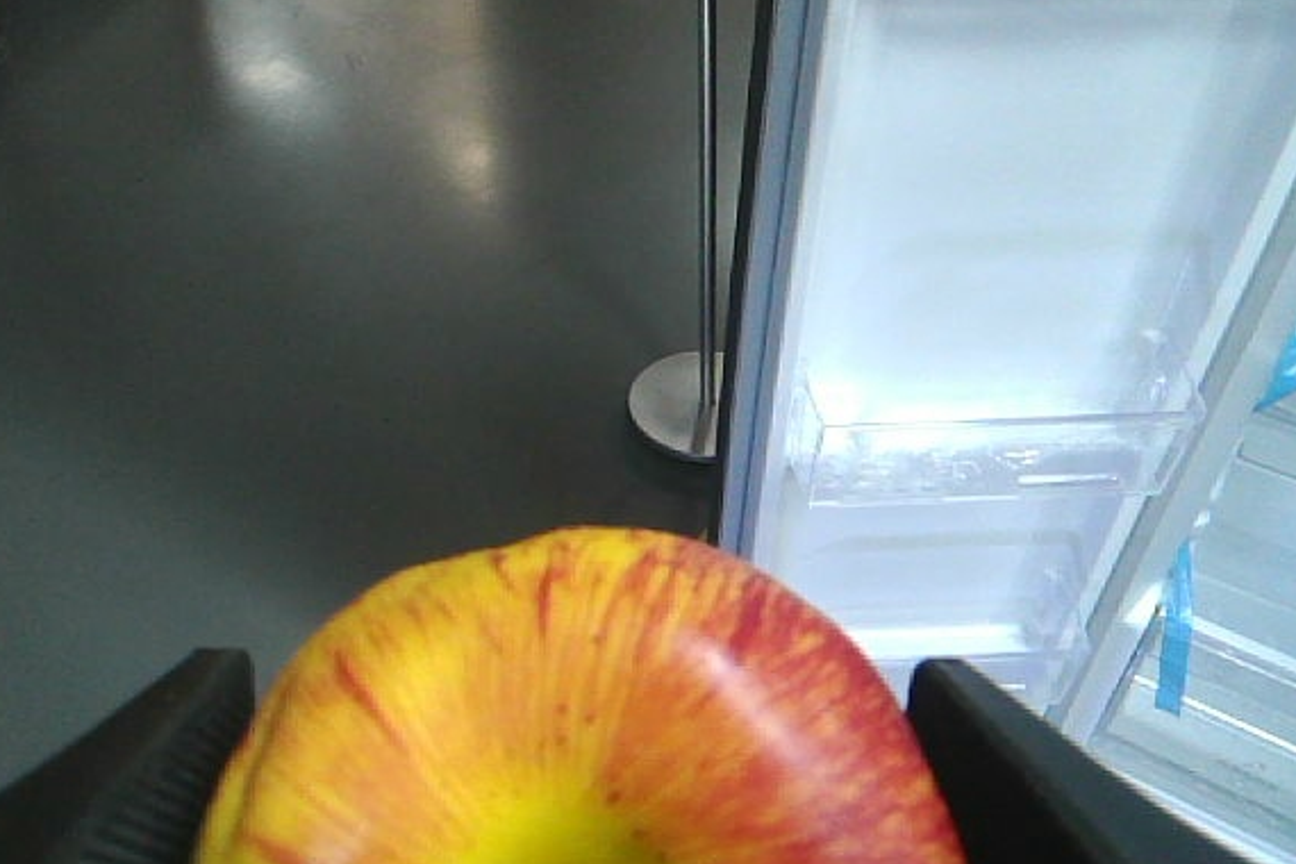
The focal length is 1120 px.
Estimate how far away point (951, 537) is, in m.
0.98
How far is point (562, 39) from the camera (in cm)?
312.1
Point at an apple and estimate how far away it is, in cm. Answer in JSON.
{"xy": [580, 785], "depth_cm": 8.6}
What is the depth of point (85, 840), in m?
0.08
